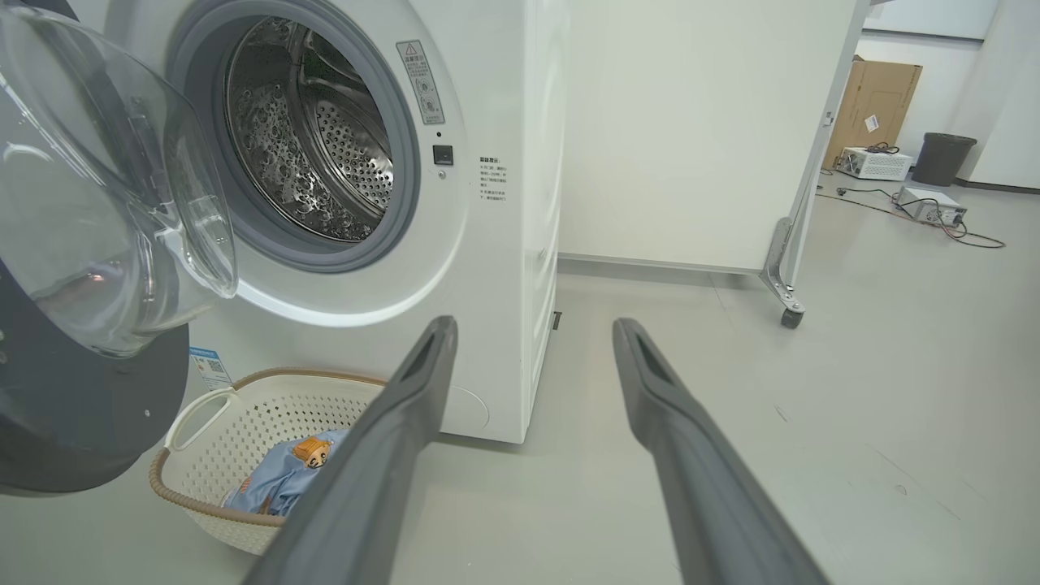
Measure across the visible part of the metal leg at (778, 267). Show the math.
Real size ≈ 24.8 cm
Endpoints: (774, 230), (786, 325)
Apparent size = √((786 − 774)² + (325 − 230)²) = 96 px
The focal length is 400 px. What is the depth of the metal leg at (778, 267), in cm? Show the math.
Depth = focal length × real size / apparent size = 400 × 24.8 / 96 = 103.3 cm
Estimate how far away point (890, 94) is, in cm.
222.3
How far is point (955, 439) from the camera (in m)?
0.66
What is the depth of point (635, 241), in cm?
107.1
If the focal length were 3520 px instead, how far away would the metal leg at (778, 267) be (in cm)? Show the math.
Depth = focal length × real size / apparent size = 3520 × 24.8 / 96 = 909.3 cm
